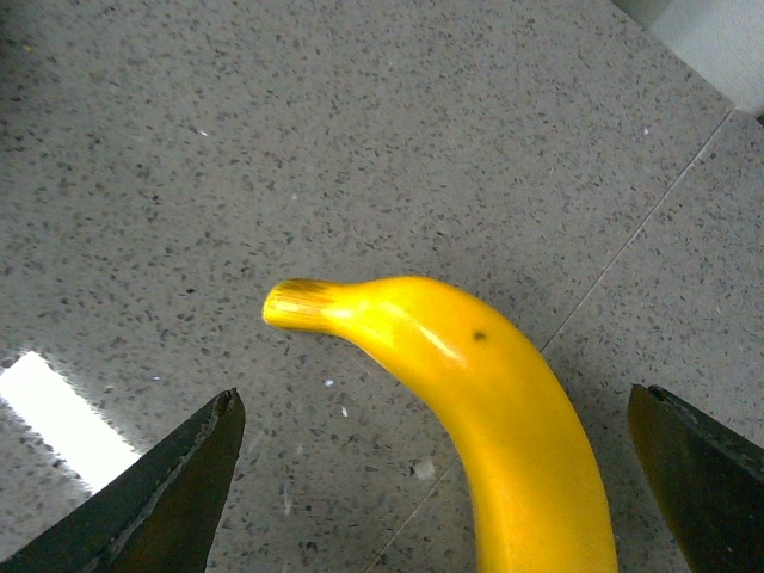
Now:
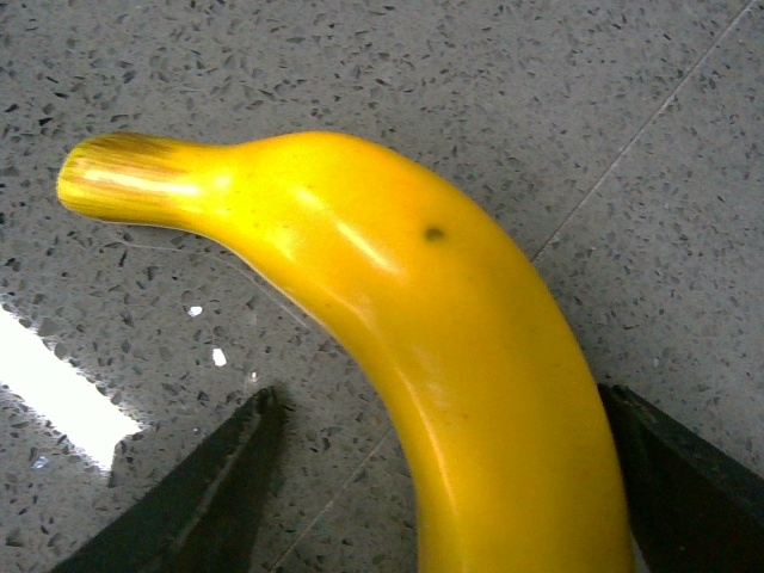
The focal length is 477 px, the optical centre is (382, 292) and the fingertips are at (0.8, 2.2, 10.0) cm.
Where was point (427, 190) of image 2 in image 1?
[474, 310]
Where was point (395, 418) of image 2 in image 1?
[457, 446]
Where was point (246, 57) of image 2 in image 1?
[357, 224]
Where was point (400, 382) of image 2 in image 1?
[460, 422]
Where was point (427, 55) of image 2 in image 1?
[468, 214]
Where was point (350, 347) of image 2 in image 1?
[429, 403]
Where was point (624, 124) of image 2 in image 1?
[606, 250]
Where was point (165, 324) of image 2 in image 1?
[311, 391]
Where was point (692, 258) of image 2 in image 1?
[664, 341]
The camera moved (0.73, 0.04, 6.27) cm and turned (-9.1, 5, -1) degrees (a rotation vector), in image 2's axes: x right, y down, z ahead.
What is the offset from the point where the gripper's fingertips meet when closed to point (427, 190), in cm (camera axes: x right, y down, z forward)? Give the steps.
In image 1: (474, 310)
Lens distortion: small
With the camera's turn undone = (474, 310) rotated by (9.1, -5, 1) degrees = (432, 235)
Shift in y = 235 - 190 = 45 px
Pixels from centre = 235 - 292 = -57 px
Depth = (focal length * move down - pixels from centre * move ahead) / shift = (477 * 0.04 - (-57) * 6.27) / 45 = (19.08 - (-357.39)) / 45 = 376.47 / 45 = 8.4 cm
Right of the camera = (x - centre x) * depth / focal length = (427 - 382) * 8.4 / 477 = 0.8 cm
Down from the camera = (y - centre y) * depth / focal length = (190 - 292) * 8.4 / 477 = -1.8 cm
From the fingertips = (right, down, depth) - fingertips = (0.8, -1.8, 8.4) - (0.8, 2.2, 10.0) = (0.0, -4.0, -1.6) cm
If I closed now, would that point be between the fingertips? no
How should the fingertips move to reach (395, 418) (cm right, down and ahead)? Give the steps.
In image 1: (457, 446)
Lens distortion: small
With the camera's turn undone = (457, 446) rotated by (9.1, -5, 1) degrees = (411, 366)
Shift in y = 366 - 418 = -52 px
Pixels from centre = 366 - 292 = 74 px
Depth = (focal length * move down - pixels from centre * move ahead) / shift = (477 * 0.04 - 74 * 6.27) / (-52) = (19.08 - 463.98) / (-52) = -444.9 / (-52) = 8.6 cm
Right of the camera = (x - centre x) * depth / focal length = (395 - 382) * 8.6 / 477 = 0.2 cm
Down from the camera = (y - centre y) * depth / focal length = (418 - 292) * 8.6 / 477 = 2.3 cm
From the fingertips = (right, down, depth) - fingertips = (0.2, 2.3, 8.6) - (0.8, 2.2, 10.0) = (-0.6, 0.1, -1.4) cm
If I closed now, would that point be between the fingertips? yes
